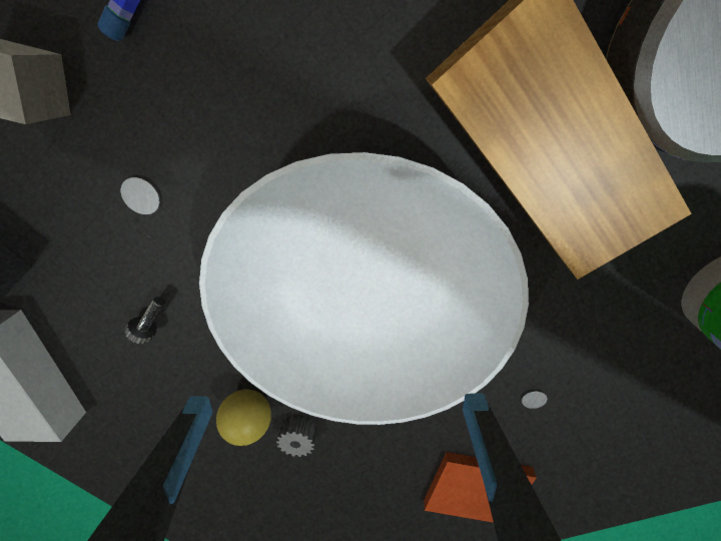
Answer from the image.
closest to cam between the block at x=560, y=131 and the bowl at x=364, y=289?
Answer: It's the block.
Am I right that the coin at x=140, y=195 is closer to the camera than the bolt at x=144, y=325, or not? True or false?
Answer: true
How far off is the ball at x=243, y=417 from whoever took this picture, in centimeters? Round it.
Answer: About 27cm.
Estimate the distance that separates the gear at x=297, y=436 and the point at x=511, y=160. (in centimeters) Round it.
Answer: Around 25cm, point to point.
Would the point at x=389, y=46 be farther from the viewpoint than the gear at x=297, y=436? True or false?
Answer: false
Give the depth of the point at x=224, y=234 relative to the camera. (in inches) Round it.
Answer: About 8in.
